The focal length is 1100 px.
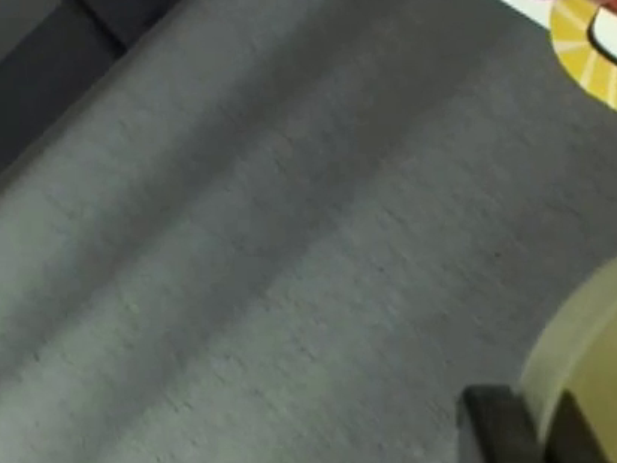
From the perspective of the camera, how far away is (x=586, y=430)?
5.88 inches

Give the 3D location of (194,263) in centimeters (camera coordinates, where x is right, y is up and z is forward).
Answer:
(-15.1, -4.4, 146.2)

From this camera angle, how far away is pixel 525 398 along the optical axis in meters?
0.160

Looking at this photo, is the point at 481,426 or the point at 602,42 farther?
the point at 602,42

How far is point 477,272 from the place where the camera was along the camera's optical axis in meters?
1.294

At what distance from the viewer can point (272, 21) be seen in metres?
1.582

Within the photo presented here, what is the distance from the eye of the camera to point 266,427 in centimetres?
130.8

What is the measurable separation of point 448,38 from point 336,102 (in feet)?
0.551

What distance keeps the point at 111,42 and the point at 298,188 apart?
1616 millimetres

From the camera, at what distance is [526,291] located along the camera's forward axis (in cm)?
126.0

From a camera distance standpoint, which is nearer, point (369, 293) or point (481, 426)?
point (481, 426)

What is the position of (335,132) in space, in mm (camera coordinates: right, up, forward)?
(36, 130, 1465)

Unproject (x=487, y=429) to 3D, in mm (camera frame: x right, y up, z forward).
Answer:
(25, -28, 151)

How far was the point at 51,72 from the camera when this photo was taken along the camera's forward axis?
9.410 ft

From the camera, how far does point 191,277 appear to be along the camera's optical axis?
57.26 inches

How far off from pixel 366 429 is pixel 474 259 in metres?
0.240

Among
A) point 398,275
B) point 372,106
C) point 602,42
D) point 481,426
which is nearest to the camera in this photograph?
point 481,426

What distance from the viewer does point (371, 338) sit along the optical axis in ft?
4.298

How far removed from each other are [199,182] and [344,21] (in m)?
0.297

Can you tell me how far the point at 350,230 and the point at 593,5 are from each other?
958 mm

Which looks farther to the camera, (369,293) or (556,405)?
(369,293)

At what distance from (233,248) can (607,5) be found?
3.436ft

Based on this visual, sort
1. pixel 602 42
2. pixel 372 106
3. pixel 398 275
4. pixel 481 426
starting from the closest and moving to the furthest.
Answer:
1. pixel 481 426
2. pixel 602 42
3. pixel 398 275
4. pixel 372 106
